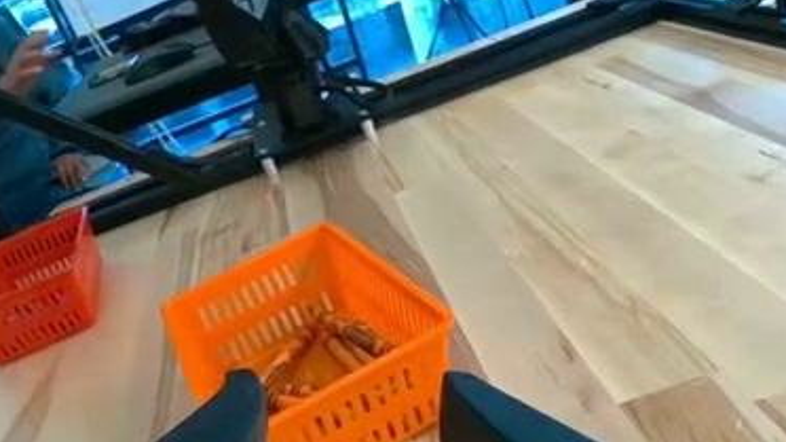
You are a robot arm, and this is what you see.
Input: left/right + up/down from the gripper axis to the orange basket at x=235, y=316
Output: Left by 4.8 cm / down by 10.6 cm.
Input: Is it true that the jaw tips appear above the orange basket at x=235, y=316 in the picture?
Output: No.
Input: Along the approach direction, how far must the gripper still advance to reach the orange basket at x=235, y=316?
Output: 27.9 cm.
